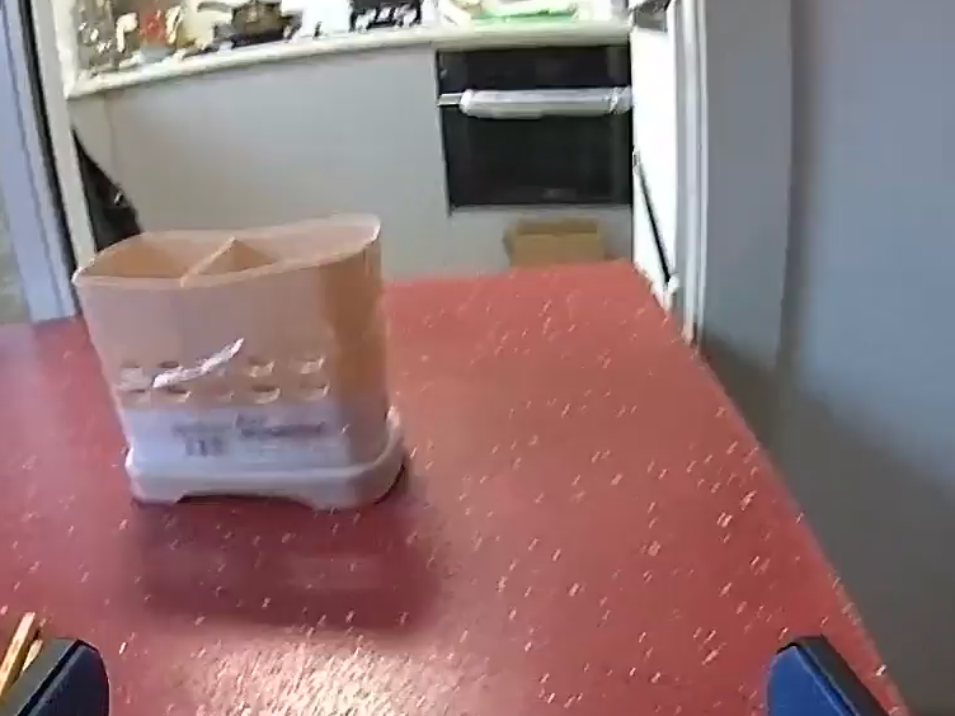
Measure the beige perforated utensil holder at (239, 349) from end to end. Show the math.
True size ~ 14.1 cm
Edge pixels: (224, 232), (251, 494)
Size in pixels = sqrt((251 - 224)**2 + (494 - 232)**2) = 263 px
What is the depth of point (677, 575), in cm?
32.5
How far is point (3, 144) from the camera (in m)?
0.69
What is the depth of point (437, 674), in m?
0.29
